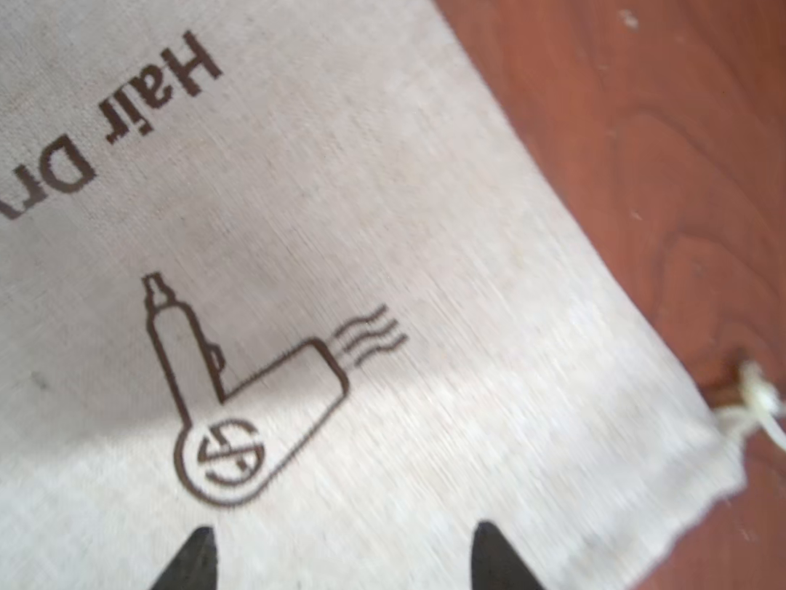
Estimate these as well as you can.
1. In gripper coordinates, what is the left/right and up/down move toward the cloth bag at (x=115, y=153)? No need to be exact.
left 6 cm, up 5 cm
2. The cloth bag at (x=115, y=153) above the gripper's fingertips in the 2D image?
yes
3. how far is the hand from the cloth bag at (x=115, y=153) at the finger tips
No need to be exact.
about 11 cm
